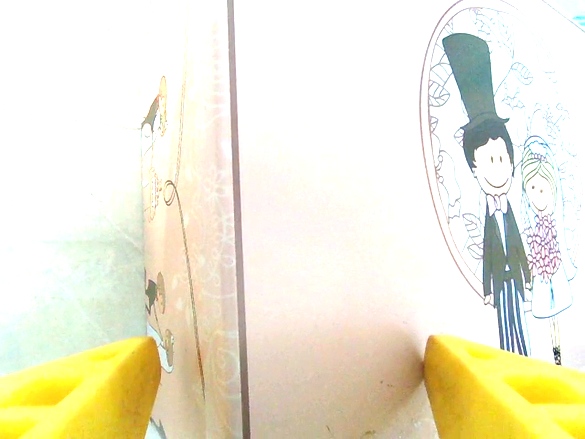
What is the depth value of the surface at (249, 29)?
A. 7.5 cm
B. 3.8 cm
A
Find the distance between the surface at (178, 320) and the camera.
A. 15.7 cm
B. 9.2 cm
B
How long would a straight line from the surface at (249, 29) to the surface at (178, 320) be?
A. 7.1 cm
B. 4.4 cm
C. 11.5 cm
A
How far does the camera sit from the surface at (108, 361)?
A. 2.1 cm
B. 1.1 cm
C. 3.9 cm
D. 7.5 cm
D
